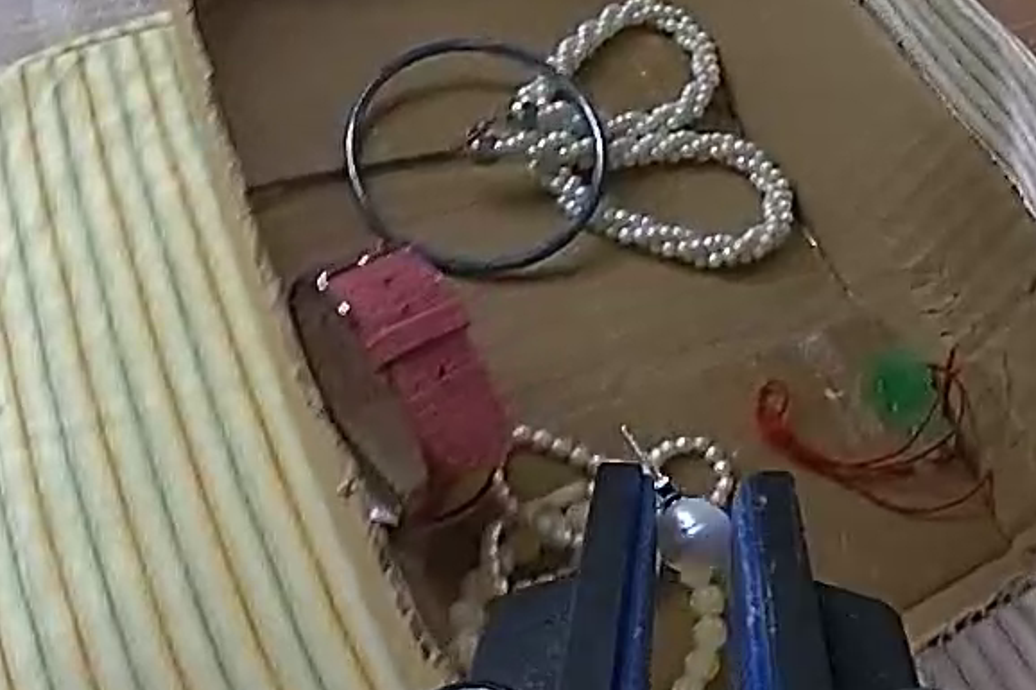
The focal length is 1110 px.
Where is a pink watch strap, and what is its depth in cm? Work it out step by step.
Position in the image: (407, 314)
Opposite edges: (373, 252), (483, 472)
Span in the image = √((483 - 373)² + (472 - 252)²) = 246 px
Physical span ≈ 4.7 cm
Depth = focal length × physical span / span in the image = 1110 × 4.7 / 246 = 21.2 cm
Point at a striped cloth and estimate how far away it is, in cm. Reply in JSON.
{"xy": [18, 533], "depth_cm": 20.1}
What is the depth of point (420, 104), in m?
0.303
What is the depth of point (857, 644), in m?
0.087
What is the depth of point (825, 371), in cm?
29.1
